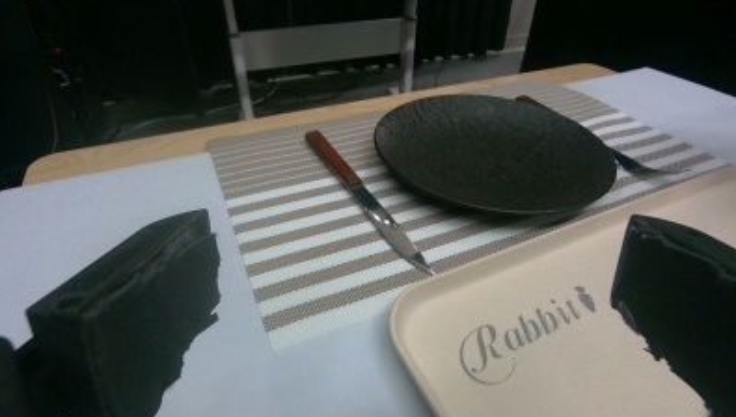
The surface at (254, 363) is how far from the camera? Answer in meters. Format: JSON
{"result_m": 0.212}
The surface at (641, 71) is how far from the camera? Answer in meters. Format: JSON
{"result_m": 0.591}
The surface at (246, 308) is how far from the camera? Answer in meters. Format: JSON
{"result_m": 0.240}
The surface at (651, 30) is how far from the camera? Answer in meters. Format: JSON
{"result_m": 1.034}
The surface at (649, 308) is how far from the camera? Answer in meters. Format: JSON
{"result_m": 0.076}
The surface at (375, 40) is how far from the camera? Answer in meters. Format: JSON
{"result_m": 1.779}
